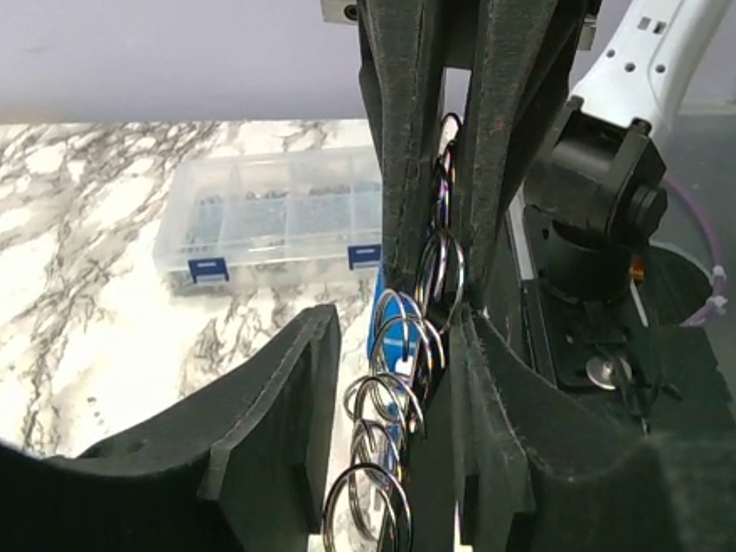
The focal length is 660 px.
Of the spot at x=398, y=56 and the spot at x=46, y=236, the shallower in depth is the spot at x=398, y=56.
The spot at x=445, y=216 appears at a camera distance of 14.3 cm.
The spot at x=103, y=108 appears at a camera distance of 76.0 cm.
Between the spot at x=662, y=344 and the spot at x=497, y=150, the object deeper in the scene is the spot at x=662, y=344.
